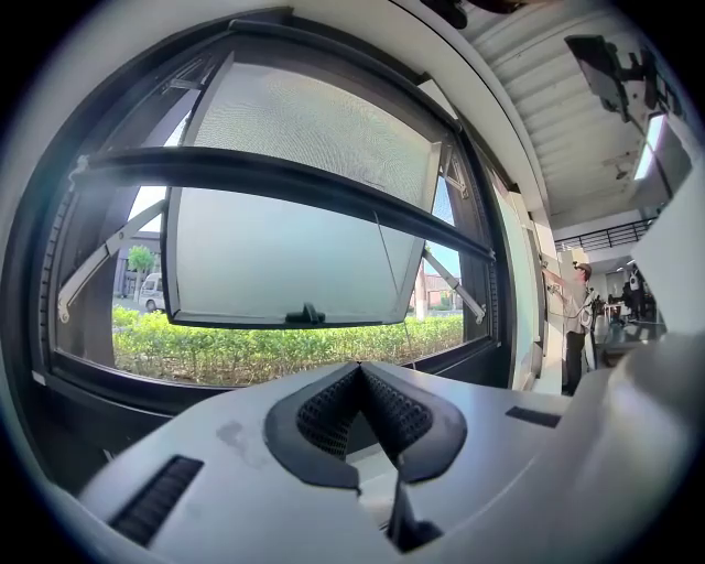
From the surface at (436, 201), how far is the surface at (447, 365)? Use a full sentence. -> The distance from the surface at (436, 201) to the surface at (447, 365) is 57.0 centimeters.
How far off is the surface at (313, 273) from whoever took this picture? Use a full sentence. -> The estimated depth of the surface at (313, 273) from the camera is 48.0 centimeters.
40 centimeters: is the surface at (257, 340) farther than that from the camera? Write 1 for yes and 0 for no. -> 1
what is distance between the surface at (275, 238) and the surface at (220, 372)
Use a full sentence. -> The segment joining the surface at (275, 238) and the surface at (220, 372) has a length of 109.1 centimeters.
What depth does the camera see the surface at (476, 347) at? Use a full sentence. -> The surface at (476, 347) lies at roughly 29.7 centimeters from the camera.
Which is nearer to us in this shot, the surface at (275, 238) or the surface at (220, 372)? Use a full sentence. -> Between the surface at (275, 238) and the surface at (220, 372), the one more in the foreground is the surface at (275, 238).
